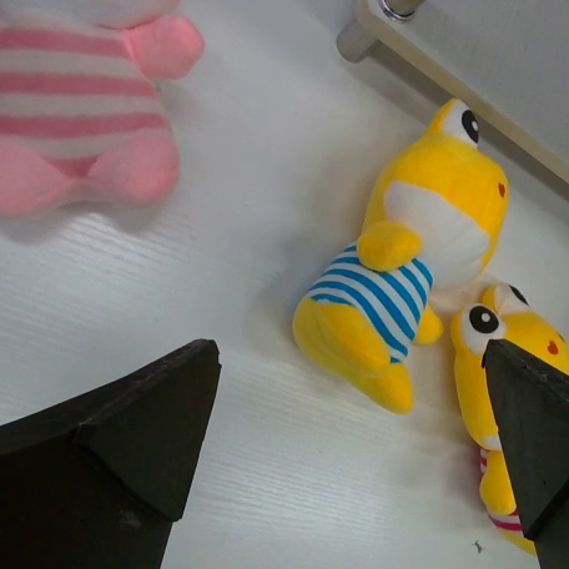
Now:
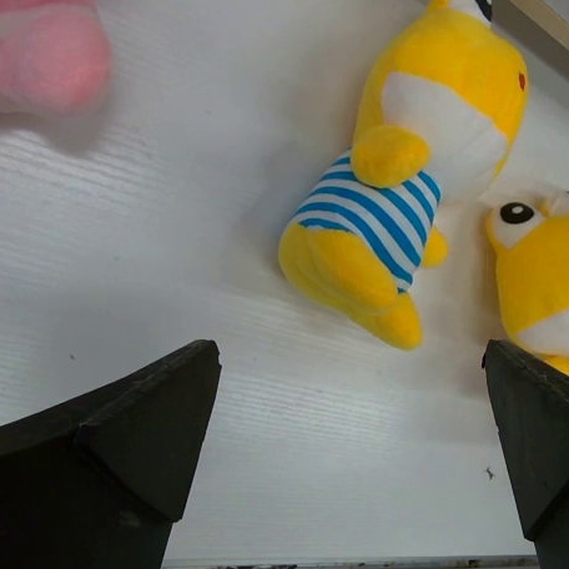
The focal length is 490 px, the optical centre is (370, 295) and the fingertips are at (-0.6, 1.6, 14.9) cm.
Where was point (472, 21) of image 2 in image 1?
[460, 143]
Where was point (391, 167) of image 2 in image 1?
[387, 255]
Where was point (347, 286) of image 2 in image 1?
[346, 349]
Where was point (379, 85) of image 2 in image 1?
[383, 190]
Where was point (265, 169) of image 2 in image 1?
[286, 252]
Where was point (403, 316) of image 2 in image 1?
[397, 382]
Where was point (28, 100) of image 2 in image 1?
[116, 195]
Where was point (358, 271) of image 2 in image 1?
[357, 337]
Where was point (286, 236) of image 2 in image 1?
[299, 308]
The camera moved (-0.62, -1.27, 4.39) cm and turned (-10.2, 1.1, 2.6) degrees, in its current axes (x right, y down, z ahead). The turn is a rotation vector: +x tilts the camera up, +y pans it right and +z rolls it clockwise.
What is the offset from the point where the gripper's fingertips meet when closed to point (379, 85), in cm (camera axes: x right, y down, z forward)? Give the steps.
Match in image 1: (383, 190)
Lens distortion: small
With the camera's turn undone = (383, 190) rotated by (10.2, -1.1, -2.6) degrees = (367, 94)
Disparity in x = 367 − 379 = -12 px
Pixels from centre = 367 − 370 = -3 px
Depth = (focal length × move right − pixels from centre × move ahead) ÷ disparity = (490 × (-0.62) − (-3) × 4.39) ÷ (-12) = (-303.8 − (-13.17)) ÷ (-12) = -290.63 ÷ (-12) = 24.2 cm
Right of the camera = (x − centre x) × depth ÷ focal length = (379 − 370) × 24.2 ÷ 490 = 0.4 cm
Down from the camera = (y − centre y) × depth ÷ focal length = (85 − 295) × 24.2 ÷ 490 = -10.4 cm
Offset = (right, down, depth) − fingertips = (0.4, -10.4, 24.2) − (-0.6, 1.6, 14.9) = (1.0, -12.0, 9.3) cm
Would closing now pinch that exact spot? no
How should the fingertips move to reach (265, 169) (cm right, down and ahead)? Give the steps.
Match in image 1: (286, 252)
Lens distortion: small
With the camera's turn undone = (286, 252) rotated by (10.2, -1.1, -2.6) degrees = (269, 166)
Disparity in x = 269 − 265 = 4 px, too small to triangulate
Estimated depth ≈ 27.7 cm
Right of the camera = (x − centre x) × depth ÷ focal length = (265 − 370) × 27.7 ÷ 490 = -5.9 cm
Down from the camera = (y − centre y) × depth ÷ focal length = (169 − 295) × 27.7 ÷ 490 = -7.1 cm
Offset = (right, down, depth) − fingertips = (-5.9, -7.1, 27.7) − (-0.6, 1.6, 14.9) = (-5.3, -8.7, 12.8) cm
Would closing now pinch that exact spot? no
